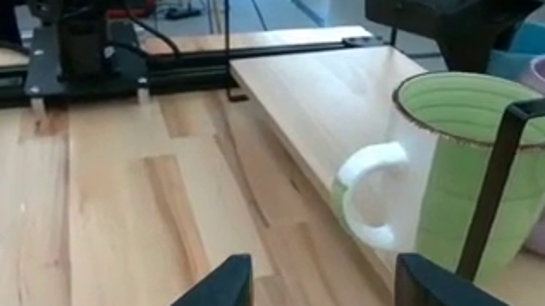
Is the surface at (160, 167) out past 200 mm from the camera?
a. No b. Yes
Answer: b
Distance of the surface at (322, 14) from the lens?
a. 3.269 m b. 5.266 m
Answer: a
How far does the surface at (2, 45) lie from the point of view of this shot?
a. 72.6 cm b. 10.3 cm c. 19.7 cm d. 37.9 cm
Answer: a
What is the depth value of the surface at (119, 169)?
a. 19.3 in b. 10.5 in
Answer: a
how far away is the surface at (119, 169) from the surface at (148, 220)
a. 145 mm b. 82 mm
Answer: b
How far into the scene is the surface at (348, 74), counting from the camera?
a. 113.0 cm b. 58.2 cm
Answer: b
